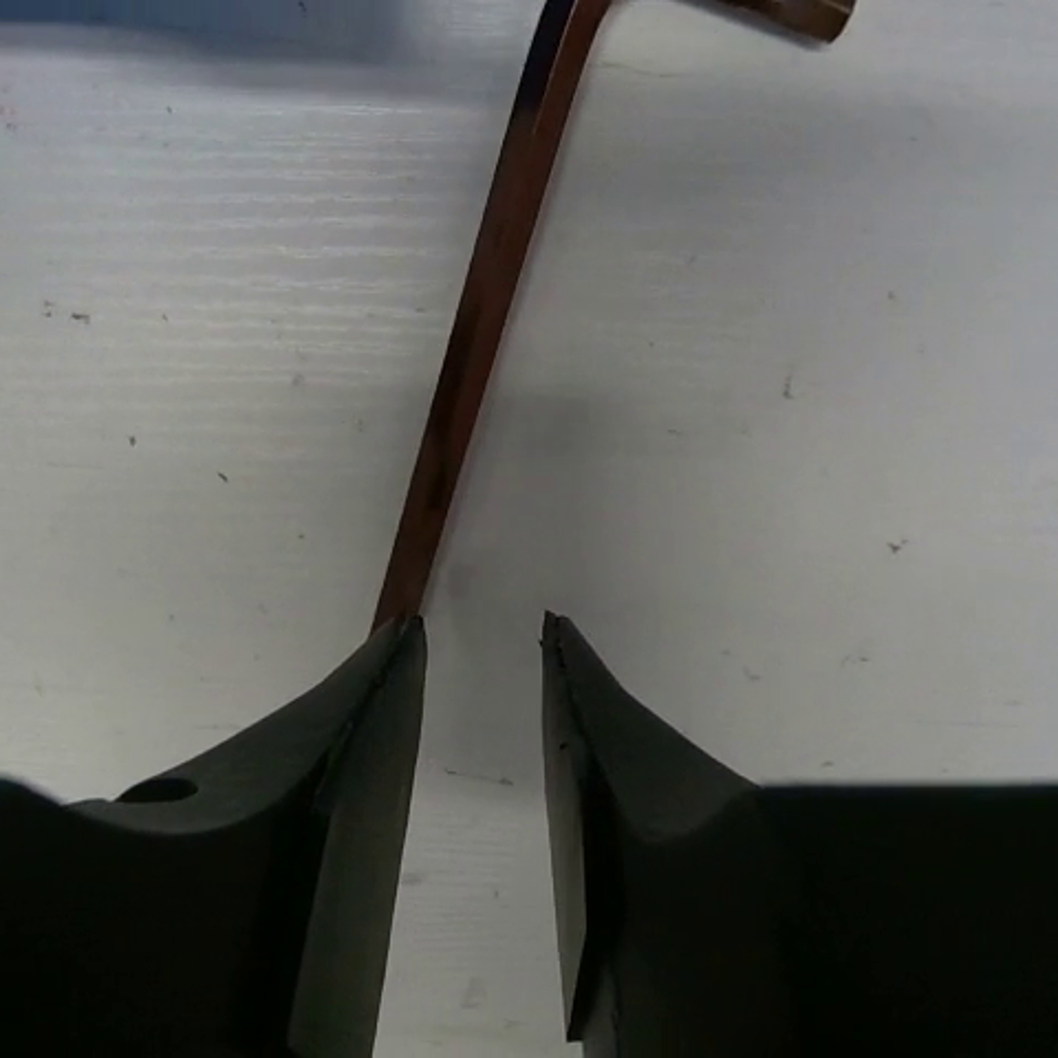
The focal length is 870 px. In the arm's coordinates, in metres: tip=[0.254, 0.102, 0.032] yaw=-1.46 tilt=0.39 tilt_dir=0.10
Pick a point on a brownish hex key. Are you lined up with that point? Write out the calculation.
Brownish hex key: at (486, 309)
Where the gripper would land: (485, 572)
Gap right in the picture ~ 0.001 m
Gap up in the picture ~ 0.052 m
Picture right, in the arm's axes = (cos(yaw), sin(yaw)) = (cos(-1.46), sin(-1.46)) = (0.111, -0.994)
Picture up, in the arm's axes = (-sin(yaw), cos(yaw)) = (0.994, 0.111)
Move = gap right * picture right + gap up * picture up = 0.001 * (0.111, -0.994) + 0.052 * (0.994, 0.111) = (0.052, 0.005) m
New position = tip + move = (0.254, 0.102) + (0.052, 0.005) = (0.306, 0.107) m
Distance to move = sqrt(0.052**2 + 0.005**2) = 0.052 m
Lined up (within 0.02 m)? 0.052 >= 0.02, so no
